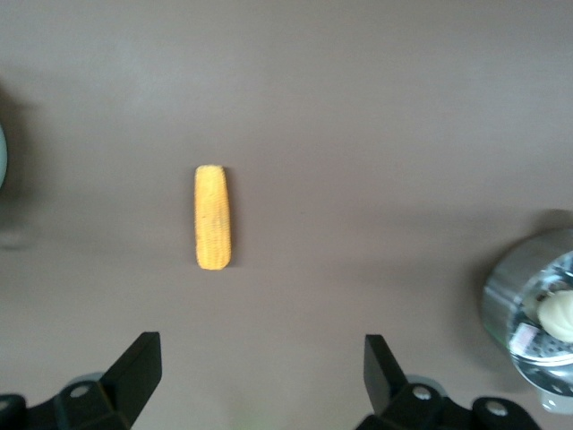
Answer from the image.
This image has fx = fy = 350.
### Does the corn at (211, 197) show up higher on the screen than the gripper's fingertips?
yes

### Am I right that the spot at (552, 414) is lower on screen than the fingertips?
yes

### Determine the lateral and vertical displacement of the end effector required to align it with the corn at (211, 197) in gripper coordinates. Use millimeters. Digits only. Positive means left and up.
(95, 48)

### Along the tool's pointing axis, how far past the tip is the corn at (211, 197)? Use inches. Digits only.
13.2

